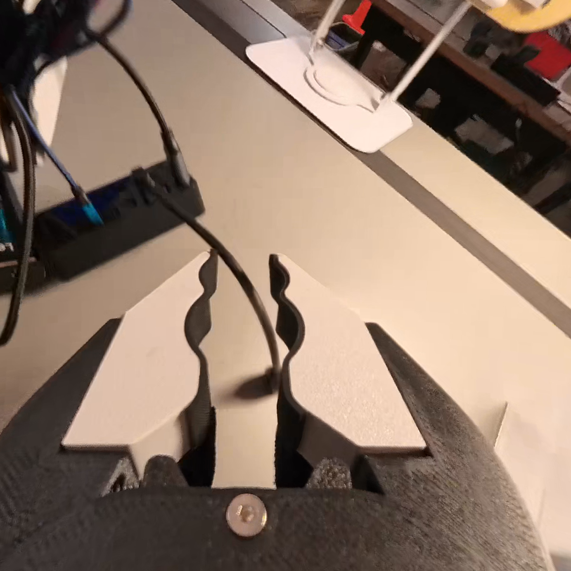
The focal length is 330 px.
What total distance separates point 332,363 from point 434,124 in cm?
231.0

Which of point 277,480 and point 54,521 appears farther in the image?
point 277,480

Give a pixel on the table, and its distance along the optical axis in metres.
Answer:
(280, 190), 0.344 metres

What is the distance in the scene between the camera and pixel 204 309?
102 mm

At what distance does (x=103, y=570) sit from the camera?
0.138ft

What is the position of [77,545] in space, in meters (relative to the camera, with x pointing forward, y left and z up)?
(0.044, 0.029, -0.037)

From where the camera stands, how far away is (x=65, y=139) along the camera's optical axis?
272 mm

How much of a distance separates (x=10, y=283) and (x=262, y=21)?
1.782 feet

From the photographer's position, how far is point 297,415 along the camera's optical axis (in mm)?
72

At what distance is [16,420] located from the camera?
0.201 ft

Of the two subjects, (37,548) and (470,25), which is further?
(470,25)

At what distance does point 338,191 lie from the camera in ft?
1.24

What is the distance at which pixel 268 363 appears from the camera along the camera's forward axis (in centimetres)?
24.6

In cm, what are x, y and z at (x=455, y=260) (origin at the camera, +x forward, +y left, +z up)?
(39.4, -18.4, 2.8)

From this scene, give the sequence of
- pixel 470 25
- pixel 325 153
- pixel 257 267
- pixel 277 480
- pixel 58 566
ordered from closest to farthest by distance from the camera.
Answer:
1. pixel 58 566
2. pixel 277 480
3. pixel 257 267
4. pixel 325 153
5. pixel 470 25

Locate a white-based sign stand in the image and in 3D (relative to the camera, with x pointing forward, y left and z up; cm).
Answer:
(336, 96), at (46.6, -6.6, 25.8)

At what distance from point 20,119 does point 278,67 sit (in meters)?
0.40

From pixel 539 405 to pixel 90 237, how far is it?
0.40m

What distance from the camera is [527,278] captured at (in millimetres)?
427
